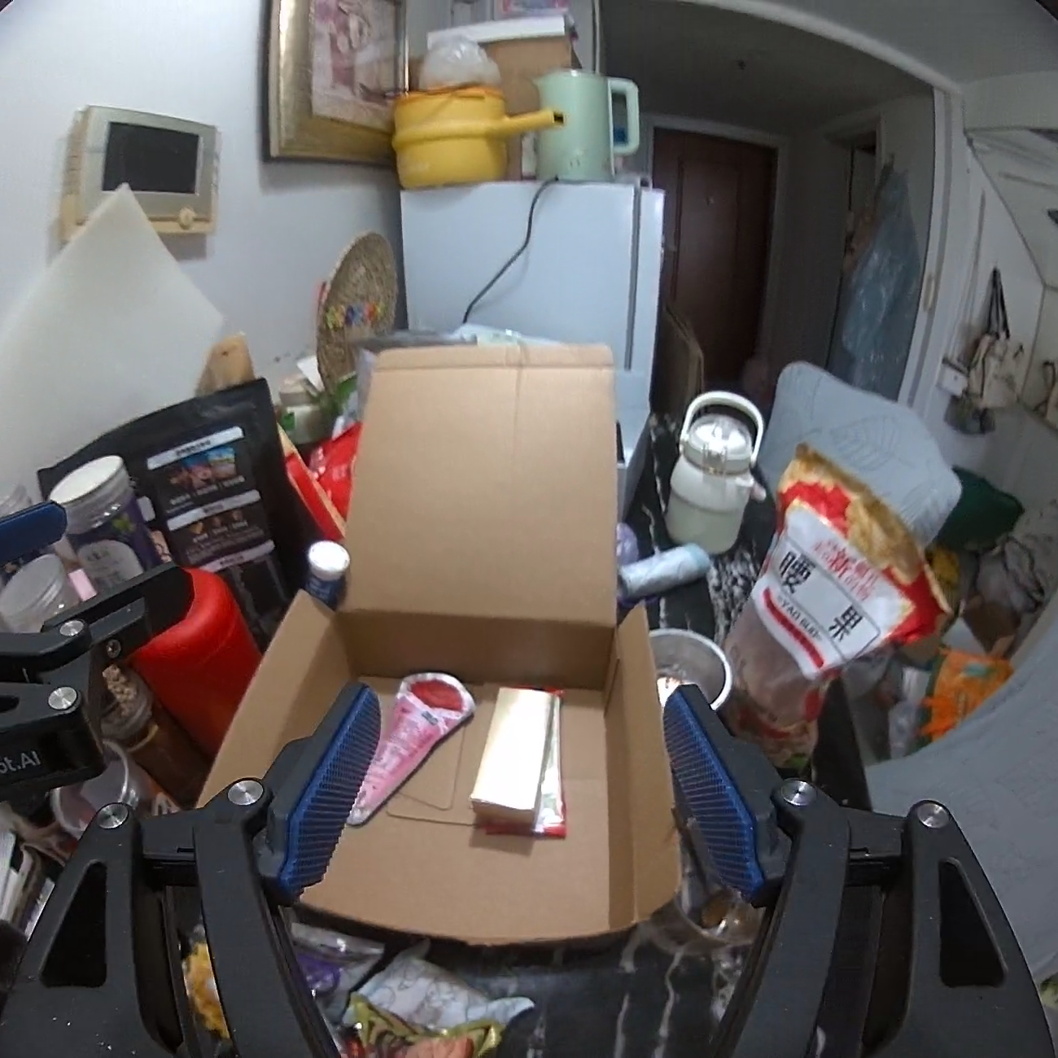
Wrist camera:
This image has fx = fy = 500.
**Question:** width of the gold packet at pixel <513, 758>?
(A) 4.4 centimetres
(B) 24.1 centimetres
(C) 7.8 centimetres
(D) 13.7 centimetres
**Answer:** A

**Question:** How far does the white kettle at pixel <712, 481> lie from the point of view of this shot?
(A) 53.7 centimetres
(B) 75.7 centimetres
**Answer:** A

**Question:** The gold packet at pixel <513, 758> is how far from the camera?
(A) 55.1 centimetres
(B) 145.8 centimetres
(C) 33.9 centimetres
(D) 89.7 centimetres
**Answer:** C

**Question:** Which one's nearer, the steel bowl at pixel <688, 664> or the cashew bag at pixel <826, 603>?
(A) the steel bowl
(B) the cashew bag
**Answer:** B

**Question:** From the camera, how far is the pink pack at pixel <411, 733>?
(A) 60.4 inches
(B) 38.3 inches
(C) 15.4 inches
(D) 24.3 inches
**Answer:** C

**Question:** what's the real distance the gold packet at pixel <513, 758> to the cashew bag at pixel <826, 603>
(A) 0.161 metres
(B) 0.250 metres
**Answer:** B

